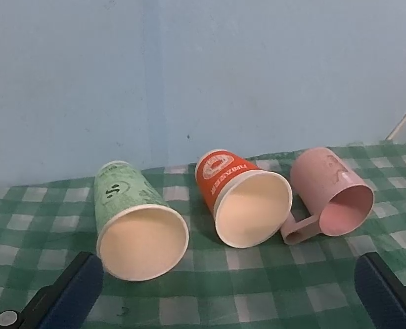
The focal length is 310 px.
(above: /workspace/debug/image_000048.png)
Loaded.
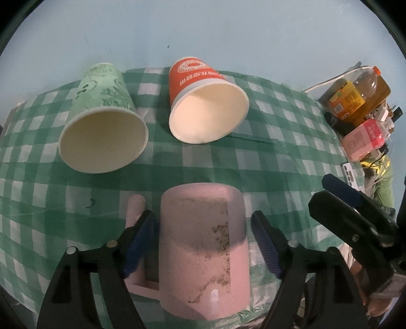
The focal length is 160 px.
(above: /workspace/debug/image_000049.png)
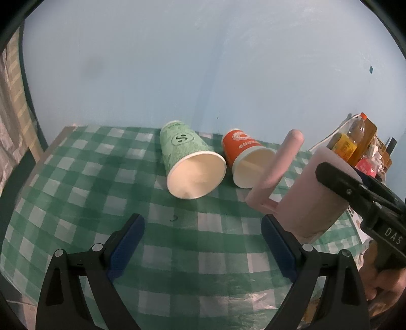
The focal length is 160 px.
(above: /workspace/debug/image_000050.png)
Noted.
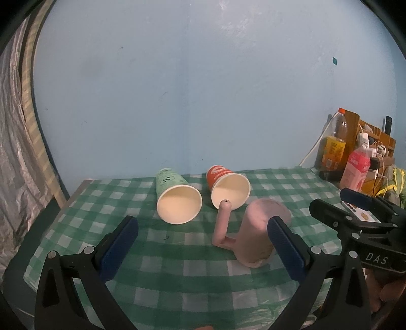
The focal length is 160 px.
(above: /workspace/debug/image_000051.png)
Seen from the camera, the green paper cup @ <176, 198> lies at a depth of 13.3 inches.
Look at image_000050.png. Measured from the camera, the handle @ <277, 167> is 5.5 inches away.
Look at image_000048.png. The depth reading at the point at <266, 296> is 10.5 inches.
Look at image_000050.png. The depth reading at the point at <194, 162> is 10.2 inches.
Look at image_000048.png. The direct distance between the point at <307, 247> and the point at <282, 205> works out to 2.3 inches.
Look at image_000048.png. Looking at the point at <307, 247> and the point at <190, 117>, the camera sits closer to the point at <307, 247>.
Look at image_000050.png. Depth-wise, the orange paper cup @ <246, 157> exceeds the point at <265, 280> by 3.1 inches.
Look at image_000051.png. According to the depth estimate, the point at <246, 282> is 7.4 inches from the camera.
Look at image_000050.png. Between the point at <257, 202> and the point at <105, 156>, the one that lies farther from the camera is the point at <105, 156>.
